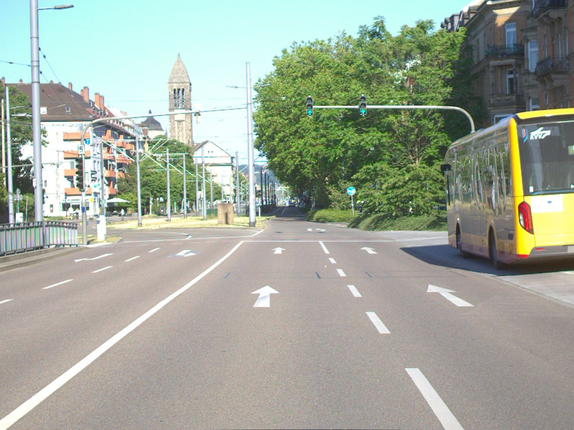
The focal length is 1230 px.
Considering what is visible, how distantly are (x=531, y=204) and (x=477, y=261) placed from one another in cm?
697

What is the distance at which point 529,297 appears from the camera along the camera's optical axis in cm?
1942

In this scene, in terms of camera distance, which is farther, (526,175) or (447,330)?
(526,175)

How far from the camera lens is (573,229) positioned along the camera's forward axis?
78.2 feet

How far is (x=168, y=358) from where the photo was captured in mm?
12026

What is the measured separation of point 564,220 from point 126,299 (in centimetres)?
882

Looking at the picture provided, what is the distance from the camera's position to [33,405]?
31.0 feet

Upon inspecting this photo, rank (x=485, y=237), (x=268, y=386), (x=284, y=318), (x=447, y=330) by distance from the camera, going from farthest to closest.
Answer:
(x=485, y=237) > (x=284, y=318) > (x=447, y=330) > (x=268, y=386)

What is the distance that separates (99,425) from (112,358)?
3.63m

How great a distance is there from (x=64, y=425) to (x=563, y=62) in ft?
204

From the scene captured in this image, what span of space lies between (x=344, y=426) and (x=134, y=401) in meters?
1.91

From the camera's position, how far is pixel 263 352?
12456 mm

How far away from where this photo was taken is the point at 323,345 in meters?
13.0

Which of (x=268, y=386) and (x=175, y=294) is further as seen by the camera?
(x=175, y=294)

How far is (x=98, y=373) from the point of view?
10999 millimetres

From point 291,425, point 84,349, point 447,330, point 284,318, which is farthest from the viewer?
point 284,318

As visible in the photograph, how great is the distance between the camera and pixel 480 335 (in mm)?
13905

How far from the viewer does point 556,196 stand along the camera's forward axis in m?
23.9

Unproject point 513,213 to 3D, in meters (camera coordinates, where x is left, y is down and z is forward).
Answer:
(-4.71, -0.04, 25.44)

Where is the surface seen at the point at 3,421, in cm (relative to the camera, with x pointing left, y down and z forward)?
(202, 146, 877)

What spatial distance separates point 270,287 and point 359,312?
560 centimetres

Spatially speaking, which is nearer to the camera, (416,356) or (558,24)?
(416,356)

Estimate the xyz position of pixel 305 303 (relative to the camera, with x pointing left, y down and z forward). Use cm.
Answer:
(-28, 134, 1874)
